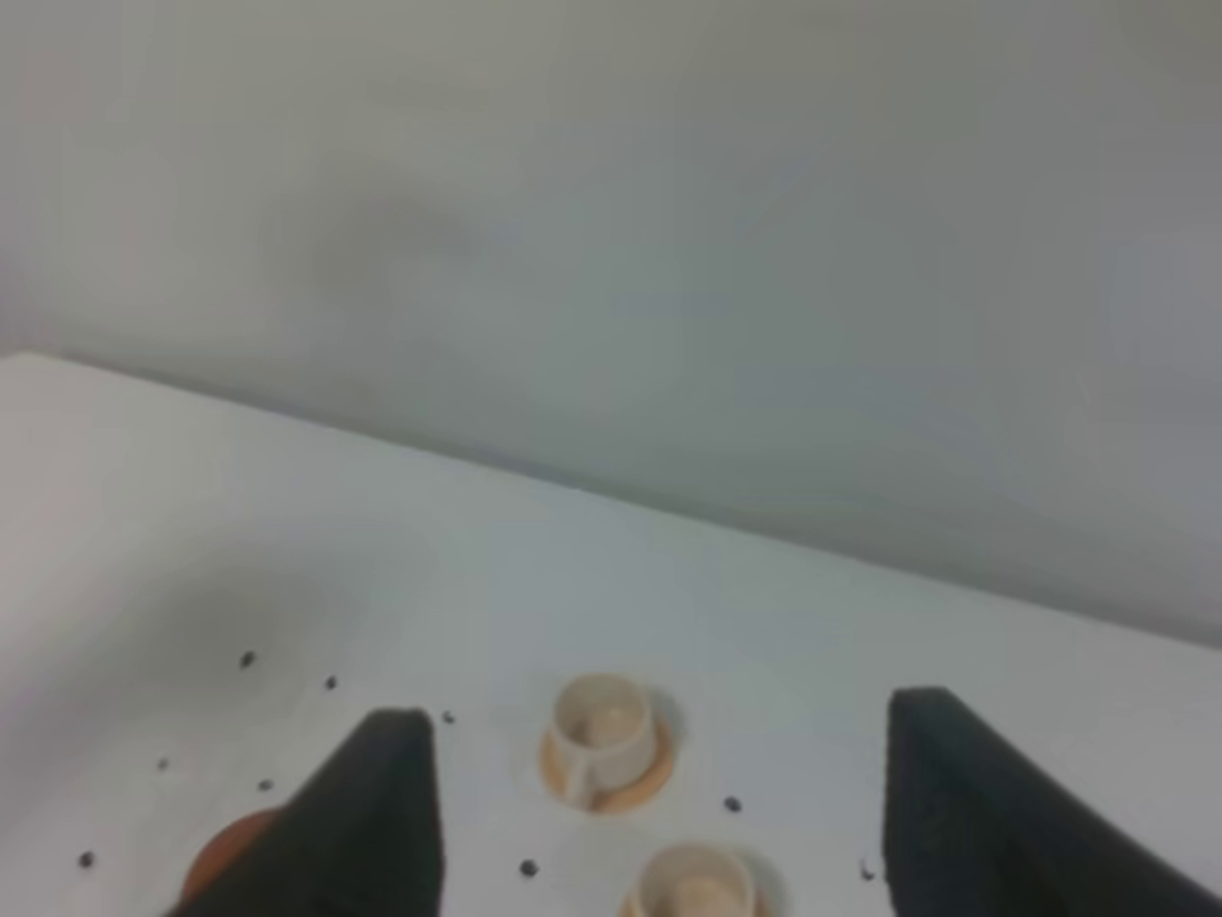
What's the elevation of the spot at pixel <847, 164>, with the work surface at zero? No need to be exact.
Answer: Its height is 11 in.
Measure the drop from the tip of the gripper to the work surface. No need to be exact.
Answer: I'd estimate 18 in.
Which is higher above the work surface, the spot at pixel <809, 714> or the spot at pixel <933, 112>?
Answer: The spot at pixel <933, 112> is higher.
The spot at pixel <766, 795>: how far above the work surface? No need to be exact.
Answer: It's 0 in up.
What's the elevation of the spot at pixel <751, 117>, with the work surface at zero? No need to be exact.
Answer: Its height is 12 in.
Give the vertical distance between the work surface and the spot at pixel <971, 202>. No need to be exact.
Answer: Its height is 10 in.
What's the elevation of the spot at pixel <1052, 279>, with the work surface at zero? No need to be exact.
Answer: It's 9 in up.
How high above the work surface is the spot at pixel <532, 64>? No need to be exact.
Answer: It's 12 in up.
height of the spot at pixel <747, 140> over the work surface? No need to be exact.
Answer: It's 11 in up.
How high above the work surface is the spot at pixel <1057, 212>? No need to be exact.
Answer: Its height is 10 in.
